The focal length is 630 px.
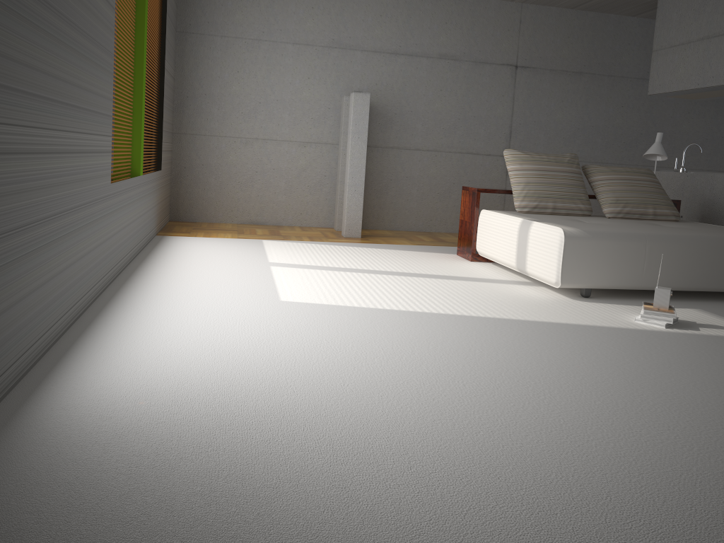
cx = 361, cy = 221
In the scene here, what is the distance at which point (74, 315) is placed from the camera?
3173 millimetres

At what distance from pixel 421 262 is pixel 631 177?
7.42ft

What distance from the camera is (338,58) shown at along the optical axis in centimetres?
798

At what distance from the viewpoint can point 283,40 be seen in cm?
783

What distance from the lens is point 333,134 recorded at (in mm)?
8086

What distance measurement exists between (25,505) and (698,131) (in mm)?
9725

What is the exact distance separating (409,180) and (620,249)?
159 inches

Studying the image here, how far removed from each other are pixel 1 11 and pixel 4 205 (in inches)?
25.0

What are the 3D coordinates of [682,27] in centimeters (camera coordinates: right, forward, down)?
(377, 735, -228)

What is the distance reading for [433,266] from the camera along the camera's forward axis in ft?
18.5

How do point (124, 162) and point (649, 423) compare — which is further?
point (124, 162)

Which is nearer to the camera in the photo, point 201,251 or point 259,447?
point 259,447

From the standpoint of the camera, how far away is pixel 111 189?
398cm

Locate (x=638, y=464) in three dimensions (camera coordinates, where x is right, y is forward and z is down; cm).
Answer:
(89, 202, 79)

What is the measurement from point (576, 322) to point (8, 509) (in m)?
3.23

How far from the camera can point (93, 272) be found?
3.57 meters

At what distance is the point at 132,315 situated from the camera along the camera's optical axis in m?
3.39

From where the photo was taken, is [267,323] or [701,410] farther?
[267,323]

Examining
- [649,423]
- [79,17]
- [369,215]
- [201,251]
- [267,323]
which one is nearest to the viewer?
[649,423]

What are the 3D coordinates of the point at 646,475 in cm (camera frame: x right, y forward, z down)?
(89, 195, 79)

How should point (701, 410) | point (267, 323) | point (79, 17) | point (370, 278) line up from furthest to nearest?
point (370, 278) → point (267, 323) → point (79, 17) → point (701, 410)

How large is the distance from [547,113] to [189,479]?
25.7 feet

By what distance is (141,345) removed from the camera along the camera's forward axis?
2894mm
